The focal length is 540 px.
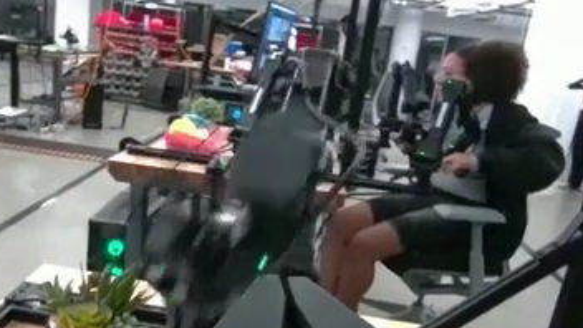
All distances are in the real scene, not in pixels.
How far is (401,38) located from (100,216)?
403.3 centimetres

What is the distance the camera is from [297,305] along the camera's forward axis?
0.089 m

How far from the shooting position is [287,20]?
125.00 inches

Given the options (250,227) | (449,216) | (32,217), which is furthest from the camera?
(32,217)

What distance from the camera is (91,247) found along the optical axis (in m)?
2.136

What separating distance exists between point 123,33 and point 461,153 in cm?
441.1

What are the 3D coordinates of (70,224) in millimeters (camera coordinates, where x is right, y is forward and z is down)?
(-1435, 3340, 390)

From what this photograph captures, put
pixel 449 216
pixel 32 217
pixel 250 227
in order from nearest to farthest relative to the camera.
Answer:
1. pixel 250 227
2. pixel 449 216
3. pixel 32 217

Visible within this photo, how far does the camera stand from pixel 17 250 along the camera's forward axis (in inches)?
112.07

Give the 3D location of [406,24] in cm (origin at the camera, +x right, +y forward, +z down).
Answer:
(109.2, 543.0, -133.9)

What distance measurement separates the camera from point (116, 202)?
2328 mm

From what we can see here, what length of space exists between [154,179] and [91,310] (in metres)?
1.138

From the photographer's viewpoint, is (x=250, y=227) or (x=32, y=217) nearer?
(x=250, y=227)

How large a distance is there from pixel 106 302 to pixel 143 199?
125.2 centimetres

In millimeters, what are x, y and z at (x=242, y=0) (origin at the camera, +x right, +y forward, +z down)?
(-502, 5453, -1609)

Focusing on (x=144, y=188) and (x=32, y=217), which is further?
(x=32, y=217)

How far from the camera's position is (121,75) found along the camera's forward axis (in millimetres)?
5585

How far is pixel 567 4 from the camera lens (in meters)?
4.951

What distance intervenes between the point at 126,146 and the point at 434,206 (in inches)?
42.87

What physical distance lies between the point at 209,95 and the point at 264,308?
9.415ft

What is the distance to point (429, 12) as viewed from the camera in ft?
17.747

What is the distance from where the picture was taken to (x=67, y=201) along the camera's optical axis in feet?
12.287
